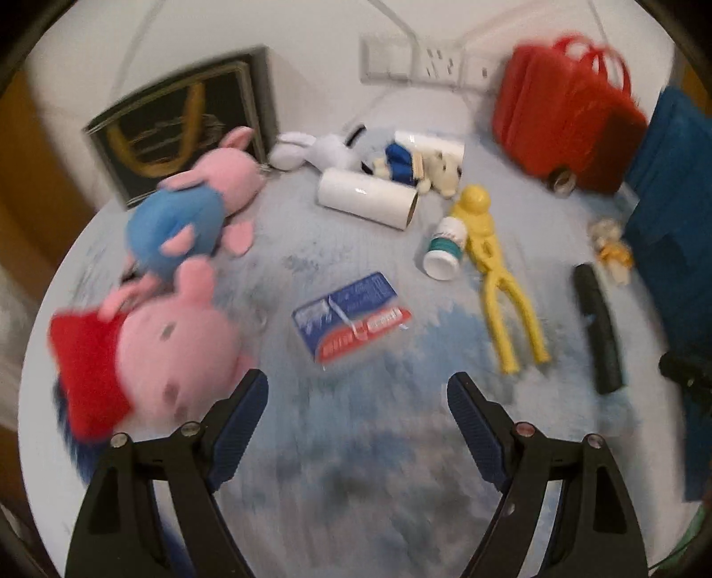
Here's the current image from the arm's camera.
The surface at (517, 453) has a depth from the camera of 2.5 in.
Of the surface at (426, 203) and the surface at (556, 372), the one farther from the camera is the surface at (426, 203).
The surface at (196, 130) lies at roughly 9.6 in from the camera.
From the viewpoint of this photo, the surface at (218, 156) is 9.2 in away.
